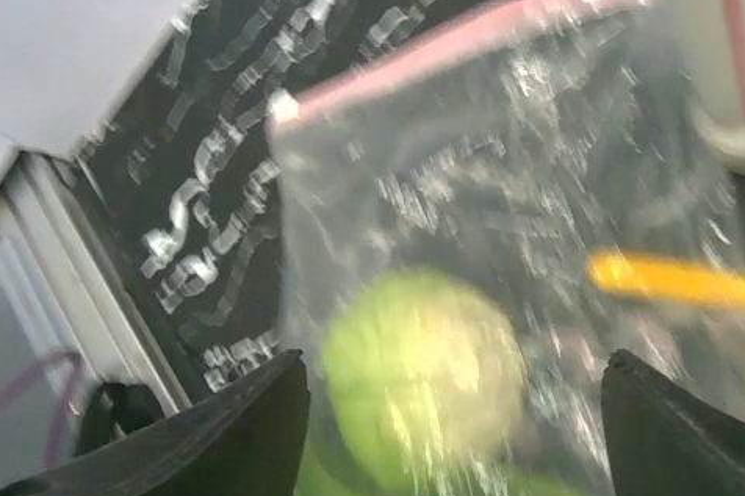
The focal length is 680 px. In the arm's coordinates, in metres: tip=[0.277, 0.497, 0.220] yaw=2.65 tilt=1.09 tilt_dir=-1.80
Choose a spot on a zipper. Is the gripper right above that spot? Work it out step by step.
Zipper: at (470, 33)
Where the gripper would land: (633, 369)
Offset right in the image ≈ -0.078 m
Offset up in the image ≈ 0.186 m
Image right, in the arm's axes = (cos(yaw), sin(yaw)) = (cos(2.65), sin(2.65)) = (-0.882, 0.472)
Image up, in the arm's axes = (-sin(yaw), cos(yaw)) = (-0.472, -0.882)
Move = offset right × image right + offset up × image up = -0.078 × (-0.882, 0.472) + 0.186 × (-0.472, -0.882) = (-0.019, -0.201) m
Target = tip + move = (0.277, 0.497) + (-0.019, -0.201) = (0.258, 0.296) m
Distance to move = √((-0.019)² + (-0.201)²) = 0.202 m
Lined up (within 0.02 m)? 0.202 ≥ 0.02, so no
